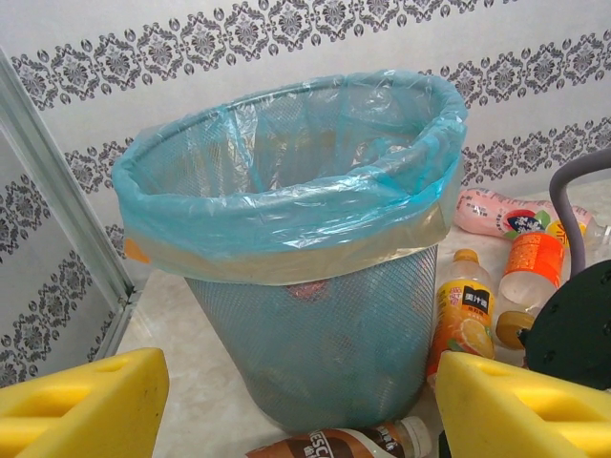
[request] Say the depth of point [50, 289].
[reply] 52.7 cm
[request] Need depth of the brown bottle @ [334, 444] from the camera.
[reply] 30.8 cm
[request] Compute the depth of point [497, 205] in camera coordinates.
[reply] 53.7 cm
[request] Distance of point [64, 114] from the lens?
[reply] 53.1 cm
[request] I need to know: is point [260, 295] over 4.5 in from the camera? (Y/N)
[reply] Y
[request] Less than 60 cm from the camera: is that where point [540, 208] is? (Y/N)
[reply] Y
